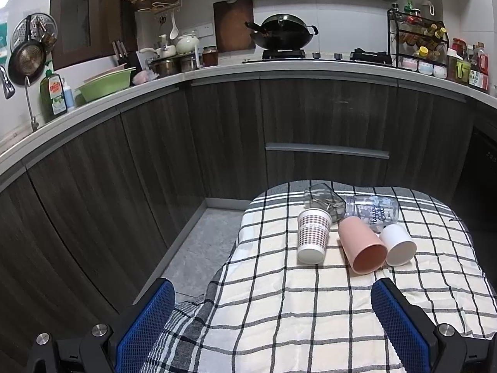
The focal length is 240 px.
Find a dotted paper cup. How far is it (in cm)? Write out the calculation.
Position in the image: (313, 222)
Endpoints: (313, 264), (314, 208)
Size in pixels = sqrt((314 - 313)^2 + (264 - 208)^2) = 56 px
True size ≈ 10.9 cm
Depth = focal length * true size / size in pixels = 240 * 10.9 / 56 = 46.7 cm
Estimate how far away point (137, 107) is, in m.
0.718
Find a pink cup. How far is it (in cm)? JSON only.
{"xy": [360, 247], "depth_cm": 38.4}
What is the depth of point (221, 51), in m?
1.297
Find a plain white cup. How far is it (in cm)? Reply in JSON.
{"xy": [395, 236], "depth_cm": 40.5}
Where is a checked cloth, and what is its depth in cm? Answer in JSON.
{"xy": [276, 326], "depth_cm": 34.3}
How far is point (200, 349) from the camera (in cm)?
28.4
